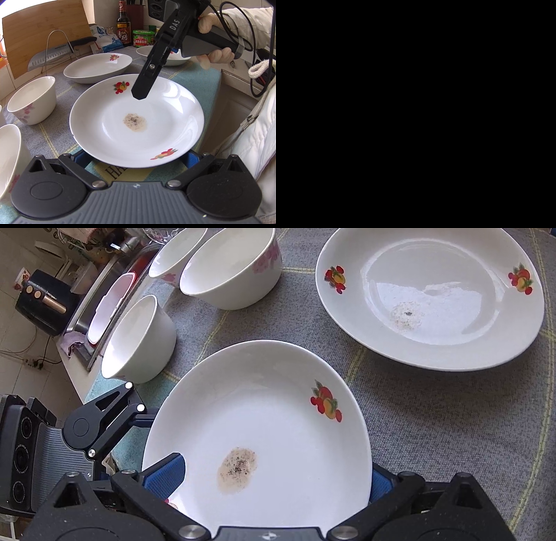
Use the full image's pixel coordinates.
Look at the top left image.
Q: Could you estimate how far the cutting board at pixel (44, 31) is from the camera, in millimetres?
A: 288 millimetres or so.
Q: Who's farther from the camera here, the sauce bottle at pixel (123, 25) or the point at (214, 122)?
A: Farther: the point at (214, 122)
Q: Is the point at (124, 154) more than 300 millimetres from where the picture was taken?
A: no
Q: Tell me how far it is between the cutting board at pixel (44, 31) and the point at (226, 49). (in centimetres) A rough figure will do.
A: Approximately 52 centimetres.
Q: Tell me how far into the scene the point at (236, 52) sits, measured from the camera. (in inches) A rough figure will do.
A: Its depth is about 6 inches.
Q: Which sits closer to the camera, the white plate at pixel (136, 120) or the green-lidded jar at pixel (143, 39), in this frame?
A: Should be the white plate.
